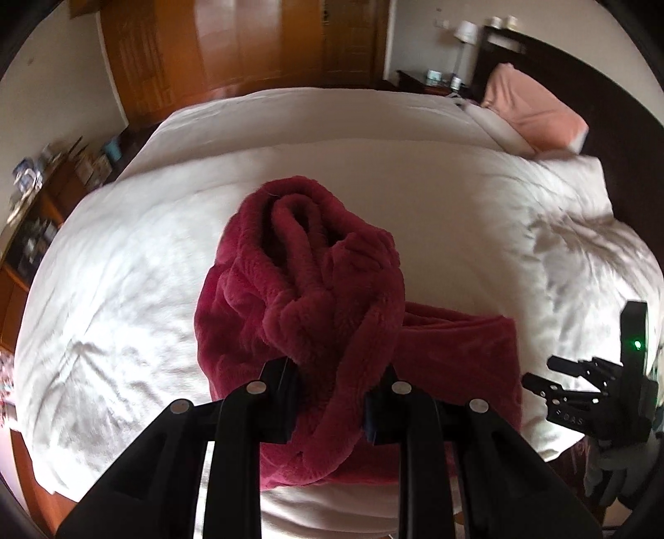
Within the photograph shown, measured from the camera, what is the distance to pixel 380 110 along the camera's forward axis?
1.025 m

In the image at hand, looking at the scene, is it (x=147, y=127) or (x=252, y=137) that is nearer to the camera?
(x=252, y=137)

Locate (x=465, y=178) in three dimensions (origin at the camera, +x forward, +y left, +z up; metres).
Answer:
(0.471, -0.296, 0.212)

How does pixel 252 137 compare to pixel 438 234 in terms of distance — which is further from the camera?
pixel 252 137

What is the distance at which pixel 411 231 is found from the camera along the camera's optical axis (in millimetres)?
395

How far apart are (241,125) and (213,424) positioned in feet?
3.678

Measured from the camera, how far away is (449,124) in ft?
3.274

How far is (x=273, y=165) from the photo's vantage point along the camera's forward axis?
0.455 m

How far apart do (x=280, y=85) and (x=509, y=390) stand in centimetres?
285.8

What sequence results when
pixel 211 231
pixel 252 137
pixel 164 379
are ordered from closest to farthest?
pixel 164 379 → pixel 211 231 → pixel 252 137

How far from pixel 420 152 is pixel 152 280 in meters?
0.587

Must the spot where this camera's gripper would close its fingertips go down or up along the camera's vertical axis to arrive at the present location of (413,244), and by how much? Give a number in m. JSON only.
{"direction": "up", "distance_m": 0.084}

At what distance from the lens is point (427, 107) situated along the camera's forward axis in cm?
111.8

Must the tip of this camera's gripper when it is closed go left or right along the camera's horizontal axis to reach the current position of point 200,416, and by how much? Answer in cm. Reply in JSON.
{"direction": "left", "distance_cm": 4.3}

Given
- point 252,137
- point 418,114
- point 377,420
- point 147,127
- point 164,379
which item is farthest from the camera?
point 147,127

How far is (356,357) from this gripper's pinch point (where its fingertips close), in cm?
4.4

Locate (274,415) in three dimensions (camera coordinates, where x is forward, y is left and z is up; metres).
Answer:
(0.071, 0.018, -0.044)

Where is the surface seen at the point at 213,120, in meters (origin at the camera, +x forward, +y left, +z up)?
(0.949, 0.545, 0.730)

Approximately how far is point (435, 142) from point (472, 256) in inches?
13.25

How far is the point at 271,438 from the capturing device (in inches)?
2.63

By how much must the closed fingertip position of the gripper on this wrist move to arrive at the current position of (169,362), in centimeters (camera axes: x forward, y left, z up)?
(15.4, 21.8, -8.4)

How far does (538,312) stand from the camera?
324 millimetres

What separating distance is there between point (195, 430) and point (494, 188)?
2.058ft

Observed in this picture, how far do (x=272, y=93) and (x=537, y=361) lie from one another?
1.613 meters

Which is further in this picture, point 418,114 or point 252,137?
point 418,114

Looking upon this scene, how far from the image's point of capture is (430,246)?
381mm

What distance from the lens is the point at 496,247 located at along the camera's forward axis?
386mm
